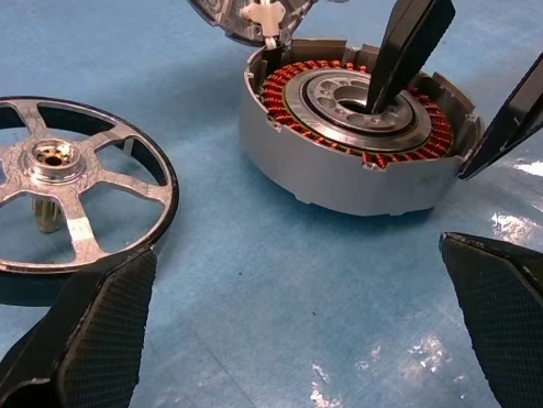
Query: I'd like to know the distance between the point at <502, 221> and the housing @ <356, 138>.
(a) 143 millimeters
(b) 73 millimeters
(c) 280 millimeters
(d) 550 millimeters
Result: (b)
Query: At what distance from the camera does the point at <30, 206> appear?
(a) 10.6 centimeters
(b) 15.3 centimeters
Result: (b)
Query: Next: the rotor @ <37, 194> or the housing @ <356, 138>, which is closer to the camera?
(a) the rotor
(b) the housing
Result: (a)
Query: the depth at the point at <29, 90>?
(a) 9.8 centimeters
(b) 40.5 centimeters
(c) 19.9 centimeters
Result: (c)
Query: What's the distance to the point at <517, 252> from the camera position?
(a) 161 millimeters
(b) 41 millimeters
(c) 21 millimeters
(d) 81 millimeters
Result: (d)
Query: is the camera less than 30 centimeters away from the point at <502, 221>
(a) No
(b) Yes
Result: (b)
